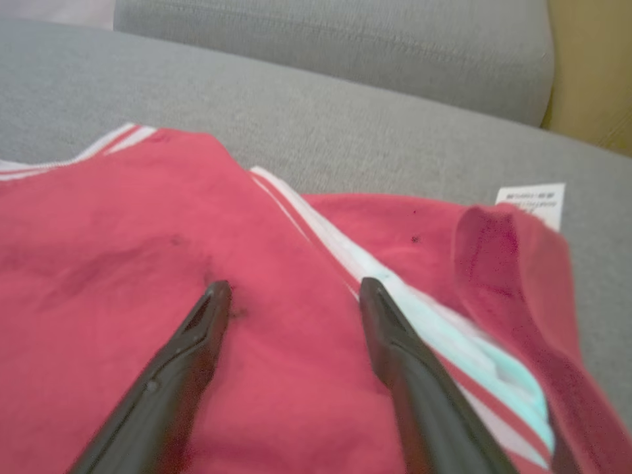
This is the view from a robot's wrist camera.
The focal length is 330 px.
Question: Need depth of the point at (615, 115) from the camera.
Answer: 13.3 inches

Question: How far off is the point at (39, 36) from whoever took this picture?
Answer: 10.4 inches

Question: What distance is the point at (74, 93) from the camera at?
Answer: 8.1 inches

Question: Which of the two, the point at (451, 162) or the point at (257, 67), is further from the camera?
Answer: The point at (257, 67)

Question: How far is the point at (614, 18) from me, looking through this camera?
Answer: 14.0 inches

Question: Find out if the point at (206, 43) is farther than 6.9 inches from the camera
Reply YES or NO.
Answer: YES

